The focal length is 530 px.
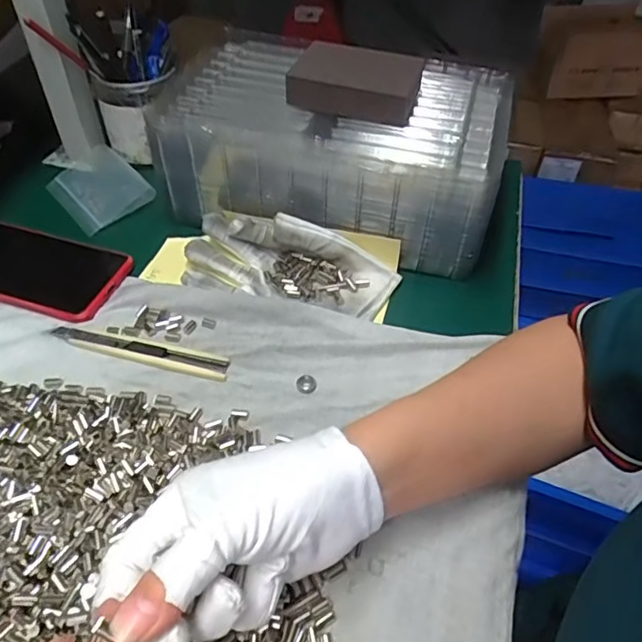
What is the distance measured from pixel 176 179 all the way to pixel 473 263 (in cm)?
25.5

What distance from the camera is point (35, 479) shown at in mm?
308

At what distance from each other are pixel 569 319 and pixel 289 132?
0.238m

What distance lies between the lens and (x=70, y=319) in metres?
0.404

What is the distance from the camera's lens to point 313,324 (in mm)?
396

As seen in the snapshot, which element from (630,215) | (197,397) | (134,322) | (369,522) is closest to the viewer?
(369,522)

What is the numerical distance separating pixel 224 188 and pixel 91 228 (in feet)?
0.442

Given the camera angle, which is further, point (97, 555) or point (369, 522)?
point (97, 555)

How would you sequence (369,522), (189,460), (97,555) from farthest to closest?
(189,460) → (97,555) → (369,522)

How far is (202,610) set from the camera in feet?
0.708

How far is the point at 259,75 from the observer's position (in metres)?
0.459

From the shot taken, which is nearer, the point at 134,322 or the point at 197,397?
the point at 197,397

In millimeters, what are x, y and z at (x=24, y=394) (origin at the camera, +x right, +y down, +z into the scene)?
(-199, 49, 358)

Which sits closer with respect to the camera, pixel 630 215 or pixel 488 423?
pixel 488 423

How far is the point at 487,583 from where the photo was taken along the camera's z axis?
287 mm

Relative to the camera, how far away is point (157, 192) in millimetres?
488

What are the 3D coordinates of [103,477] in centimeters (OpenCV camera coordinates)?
(-12.5, 9.0, 30.8)

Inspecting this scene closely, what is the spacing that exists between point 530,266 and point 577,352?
2.907 feet

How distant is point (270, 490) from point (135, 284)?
0.849 feet

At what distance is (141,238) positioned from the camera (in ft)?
1.667

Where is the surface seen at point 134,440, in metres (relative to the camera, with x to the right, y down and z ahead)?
(-0.116, 0.075, 0.333)

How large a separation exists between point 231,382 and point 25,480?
0.443 feet

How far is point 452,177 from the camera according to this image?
0.381 metres
